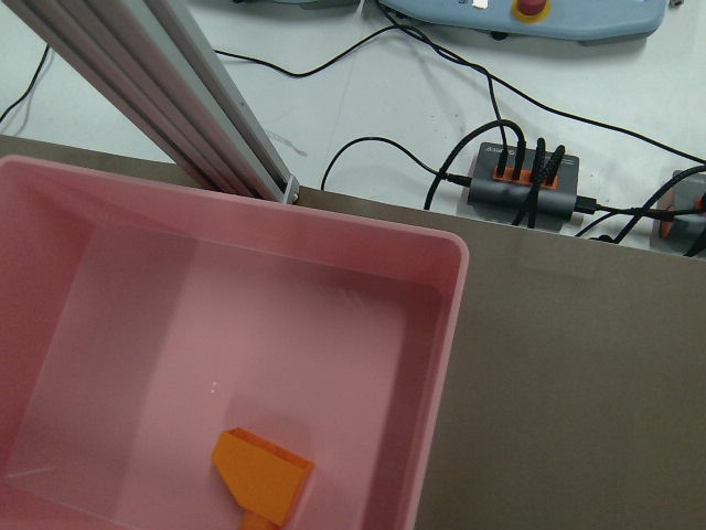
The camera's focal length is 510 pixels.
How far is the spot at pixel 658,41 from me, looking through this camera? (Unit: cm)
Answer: 51.8
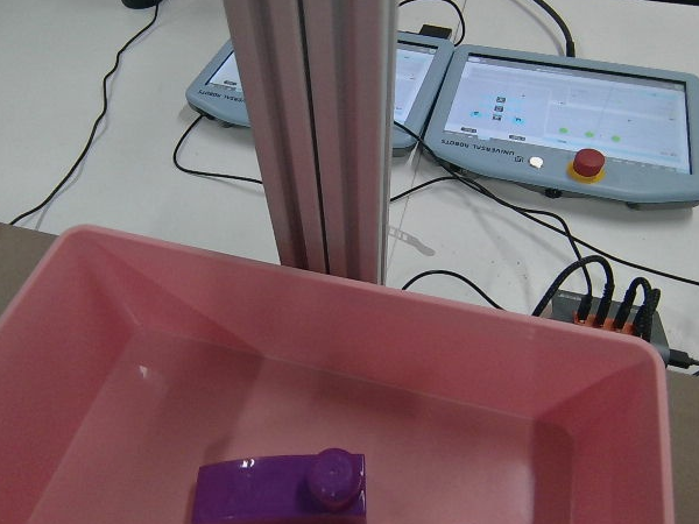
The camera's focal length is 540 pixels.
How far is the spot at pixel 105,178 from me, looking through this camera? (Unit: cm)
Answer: 63.8
